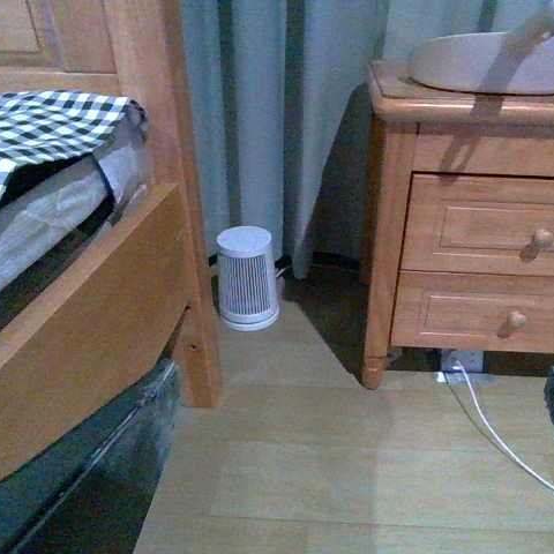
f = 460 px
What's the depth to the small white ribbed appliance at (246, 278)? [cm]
approximately 94.5 cm
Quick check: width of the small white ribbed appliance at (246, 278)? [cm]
approximately 12.4 cm
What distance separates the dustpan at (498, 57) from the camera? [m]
approximately 0.557 m
